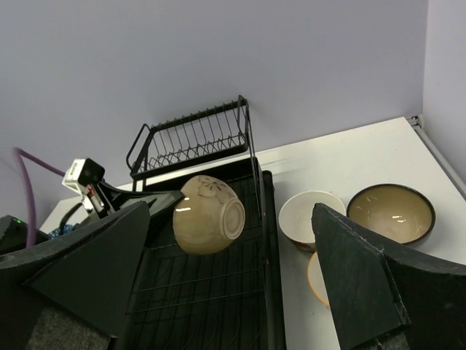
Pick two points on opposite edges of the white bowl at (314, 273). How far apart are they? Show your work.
Physical size ≈ 6.5 cm
Edges: (310, 258), (321, 301)
Size in pixels = √((321 − 310)² + (301 − 258)²) = 44 px
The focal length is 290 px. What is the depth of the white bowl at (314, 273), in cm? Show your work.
Distance from the camera = focal length × physical size / size in pixels = 290 × 6.5 / 44 = 42.8 cm
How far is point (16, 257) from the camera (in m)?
0.077
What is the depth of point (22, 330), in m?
0.068
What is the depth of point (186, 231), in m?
0.355
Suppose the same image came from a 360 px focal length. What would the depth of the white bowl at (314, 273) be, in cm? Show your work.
Distance from the camera = focal length × physical size / size in pixels = 360 × 6.5 / 44 = 53.2 cm
